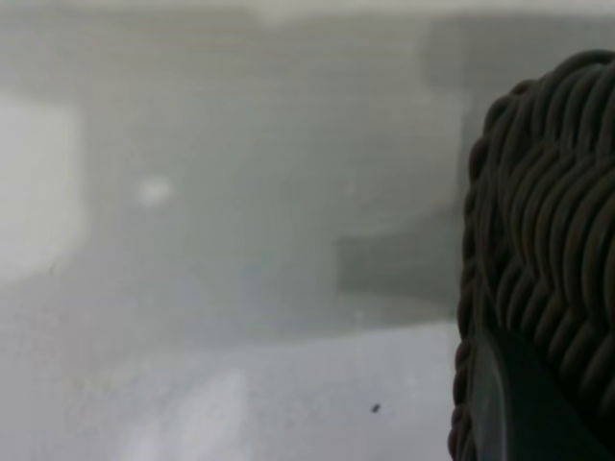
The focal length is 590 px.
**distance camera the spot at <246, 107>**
about 20.6 cm

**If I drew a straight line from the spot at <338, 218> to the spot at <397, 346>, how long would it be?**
about 6.1 cm

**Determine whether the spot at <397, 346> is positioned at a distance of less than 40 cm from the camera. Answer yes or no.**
yes

